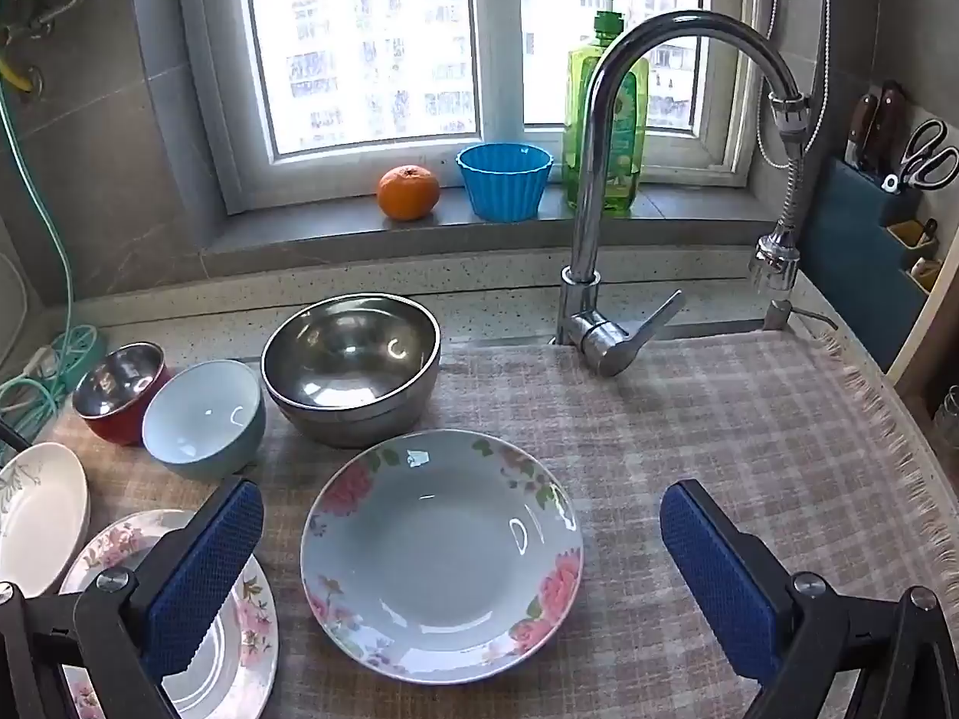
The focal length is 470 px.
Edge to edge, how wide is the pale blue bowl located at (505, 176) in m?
For the pale blue bowl located at (505, 176), the width is 0.095 m.
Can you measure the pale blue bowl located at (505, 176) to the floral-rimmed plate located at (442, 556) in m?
distance from the pale blue bowl located at (505, 176) to the floral-rimmed plate located at (442, 556) is roughly 0.388 m
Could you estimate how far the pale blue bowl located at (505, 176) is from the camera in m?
The camera is separated from the pale blue bowl located at (505, 176) by 0.496 m.
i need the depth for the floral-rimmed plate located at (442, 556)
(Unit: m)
The depth of the floral-rimmed plate located at (442, 556) is 0.305 m.
